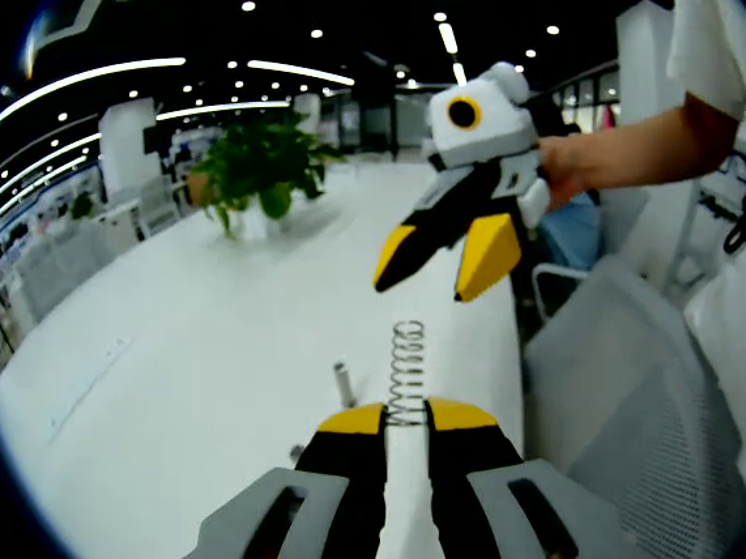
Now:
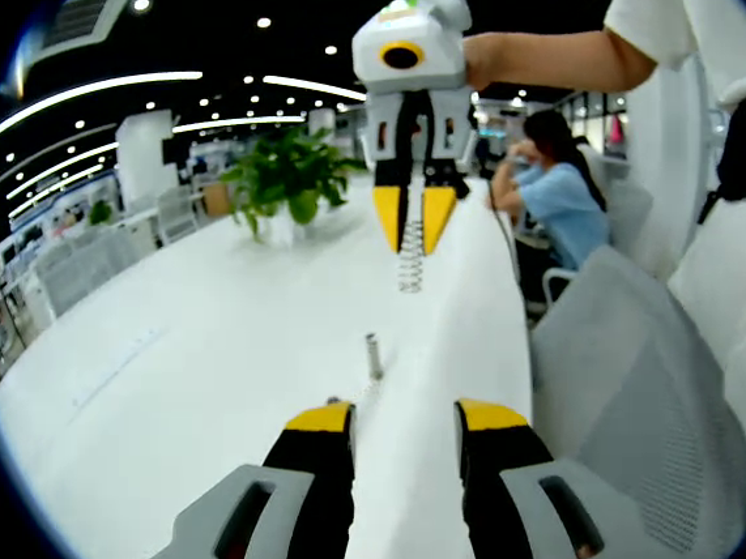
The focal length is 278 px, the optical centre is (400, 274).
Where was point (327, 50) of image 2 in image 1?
[313, 33]
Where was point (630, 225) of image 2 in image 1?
[623, 221]
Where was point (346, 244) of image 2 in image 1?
[323, 240]
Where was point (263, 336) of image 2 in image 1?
[230, 351]
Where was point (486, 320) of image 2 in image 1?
[474, 333]
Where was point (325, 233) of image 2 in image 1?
[301, 226]
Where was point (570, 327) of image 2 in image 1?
[568, 348]
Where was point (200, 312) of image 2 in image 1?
[168, 321]
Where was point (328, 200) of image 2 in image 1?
[303, 192]
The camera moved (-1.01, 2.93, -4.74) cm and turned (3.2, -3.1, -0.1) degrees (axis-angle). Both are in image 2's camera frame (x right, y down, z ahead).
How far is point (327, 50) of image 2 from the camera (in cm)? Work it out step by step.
Match in image 1: (313, 33)
Lens distortion: too large to triangulate
Depth ≈ 333.5 cm
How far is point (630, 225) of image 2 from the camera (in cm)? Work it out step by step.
Match in image 1: (623, 221)
Lens distortion: too large to triangulate
Depth ≈ 79.2 cm
